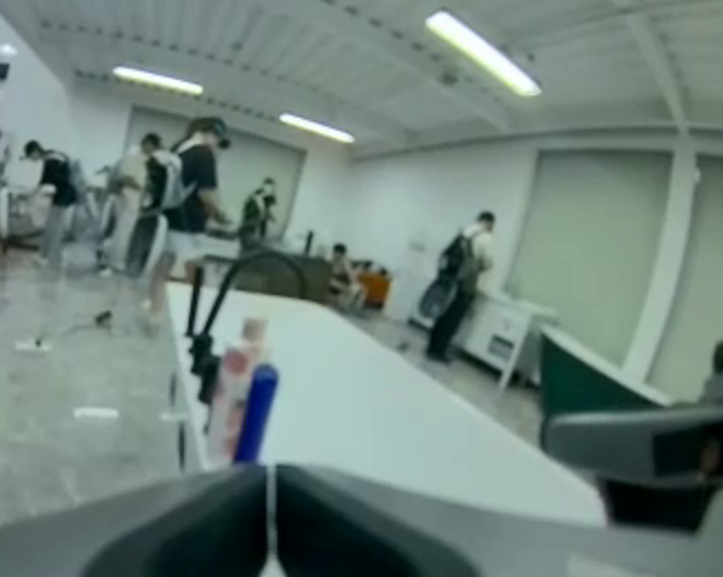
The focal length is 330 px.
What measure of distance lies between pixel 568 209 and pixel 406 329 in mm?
2359

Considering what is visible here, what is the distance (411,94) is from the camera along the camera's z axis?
154.52 inches

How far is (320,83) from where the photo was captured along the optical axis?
3995mm

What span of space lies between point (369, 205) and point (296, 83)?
8.041 feet

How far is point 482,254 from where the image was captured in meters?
3.555

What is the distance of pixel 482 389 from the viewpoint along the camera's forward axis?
2999 millimetres

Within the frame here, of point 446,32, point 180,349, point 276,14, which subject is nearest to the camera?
point 180,349

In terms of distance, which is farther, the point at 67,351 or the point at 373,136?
the point at 373,136

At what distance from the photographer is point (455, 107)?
4.000 meters

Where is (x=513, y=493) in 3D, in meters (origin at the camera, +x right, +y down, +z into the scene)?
(0.301, 0.371, 0.571)

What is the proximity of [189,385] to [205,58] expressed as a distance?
4.632 meters

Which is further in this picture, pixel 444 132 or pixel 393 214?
pixel 393 214

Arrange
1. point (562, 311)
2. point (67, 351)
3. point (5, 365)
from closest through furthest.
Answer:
point (5, 365), point (67, 351), point (562, 311)

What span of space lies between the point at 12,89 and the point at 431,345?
683.8 cm

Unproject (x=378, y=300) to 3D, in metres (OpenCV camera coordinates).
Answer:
(0.260, 0.187, 5.252)

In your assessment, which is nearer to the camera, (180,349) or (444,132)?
(180,349)

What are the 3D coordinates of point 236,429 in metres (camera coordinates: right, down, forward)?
(-0.153, 0.183, 0.385)

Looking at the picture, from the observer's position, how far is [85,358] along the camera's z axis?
1.320 metres

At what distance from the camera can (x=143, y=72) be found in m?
3.265

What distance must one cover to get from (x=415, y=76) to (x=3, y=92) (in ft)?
19.220

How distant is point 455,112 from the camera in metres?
4.139

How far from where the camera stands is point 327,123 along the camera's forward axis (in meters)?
4.757

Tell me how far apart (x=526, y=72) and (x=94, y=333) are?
3.661 meters
